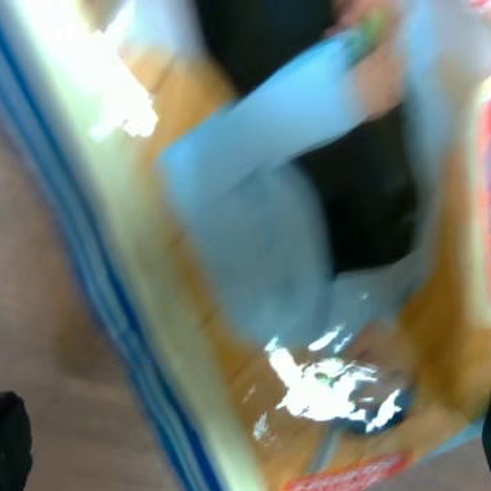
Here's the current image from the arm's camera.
### What's the left-right and up-down distance between where the gripper is pointing and the packet?
0.7 inches right; 2.0 inches up

